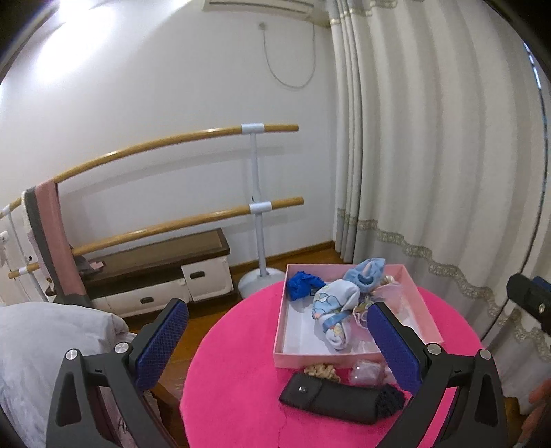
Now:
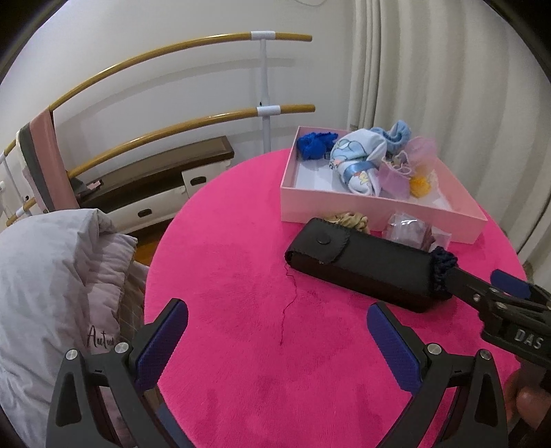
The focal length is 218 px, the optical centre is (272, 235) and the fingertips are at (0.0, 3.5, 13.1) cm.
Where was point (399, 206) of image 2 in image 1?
[360, 357]
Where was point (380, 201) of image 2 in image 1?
[346, 355]
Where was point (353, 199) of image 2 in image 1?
[327, 356]
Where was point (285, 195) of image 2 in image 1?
[276, 356]
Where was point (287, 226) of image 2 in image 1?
[280, 371]
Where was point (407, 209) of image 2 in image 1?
[367, 356]
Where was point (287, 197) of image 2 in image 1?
[278, 357]
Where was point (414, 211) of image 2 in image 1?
[372, 357]
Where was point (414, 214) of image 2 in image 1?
[372, 359]
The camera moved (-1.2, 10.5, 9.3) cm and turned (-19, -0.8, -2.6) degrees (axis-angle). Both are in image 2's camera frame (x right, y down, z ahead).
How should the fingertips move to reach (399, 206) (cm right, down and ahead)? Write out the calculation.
Same point in image 1: (360, 357)
Lens distortion: too large to triangulate
Estimated depth ≈ 23.0 cm
Right of the camera ≈ 15.3 cm
Down from the camera ≈ -3.5 cm
From the fingertips = (right, down, depth) − fingertips = (15.3, -3.5, 23.0) − (0.0, 3.5, 13.1) = (15.3, -7.0, 9.9) cm
Is that point where the fingertips would close? no
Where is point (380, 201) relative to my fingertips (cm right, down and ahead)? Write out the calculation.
Same point in image 1: (346, 355)
Lens distortion: too large to triangulate
Estimated depth ≈ 23.3 cm
Right of the camera ≈ 12.8 cm
Down from the camera ≈ -4.1 cm
From the fingertips = (right, down, depth) − fingertips = (12.8, -4.1, 23.3) − (0.0, 3.5, 13.1) = (12.8, -7.6, 10.2) cm
Is that point where the fingertips would close? no
